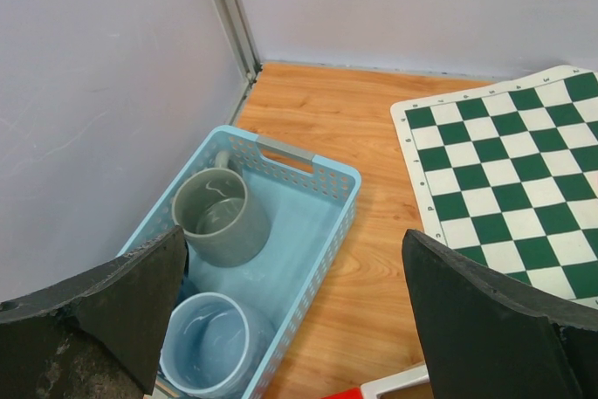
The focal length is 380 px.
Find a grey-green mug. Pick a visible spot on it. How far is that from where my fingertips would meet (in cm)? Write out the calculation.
Where the fingertips would meet: at (293, 237), depth ≈ 14.9 cm
Grey-green mug: at (220, 215), depth ≈ 48.4 cm
Ahead = object depth − fingertip depth = 48.4 − 14.9 = 33.5 cm
Right of the fingertips ≈ -9.7 cm
Down from the fingertips ≈ 1.1 cm
Total distance = √(ahead² + right² + down²) = √(33.5² + (-9.7)² + 1.1²) = 34.9 cm
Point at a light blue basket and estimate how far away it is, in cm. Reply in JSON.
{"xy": [307, 200], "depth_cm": 50.4}
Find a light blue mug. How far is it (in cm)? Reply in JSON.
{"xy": [220, 335], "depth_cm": 42.0}
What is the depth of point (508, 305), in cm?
7.8
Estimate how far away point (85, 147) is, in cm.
40.4
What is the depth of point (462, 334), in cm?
9.7
